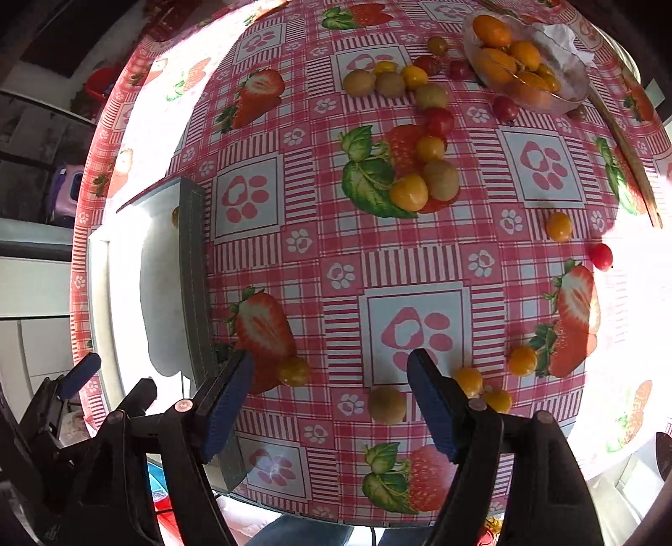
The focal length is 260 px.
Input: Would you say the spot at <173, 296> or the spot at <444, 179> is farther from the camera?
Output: spot at <173, 296>
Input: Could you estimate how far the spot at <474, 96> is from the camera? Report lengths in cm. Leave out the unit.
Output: 15.0
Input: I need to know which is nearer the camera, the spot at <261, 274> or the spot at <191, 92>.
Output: spot at <261, 274>
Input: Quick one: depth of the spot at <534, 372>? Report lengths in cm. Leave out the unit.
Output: 13.8
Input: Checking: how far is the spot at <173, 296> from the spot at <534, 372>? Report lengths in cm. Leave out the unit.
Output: 31.8
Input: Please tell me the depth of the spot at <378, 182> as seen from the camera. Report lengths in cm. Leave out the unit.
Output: 17.3
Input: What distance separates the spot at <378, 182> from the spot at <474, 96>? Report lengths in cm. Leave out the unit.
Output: 12.8
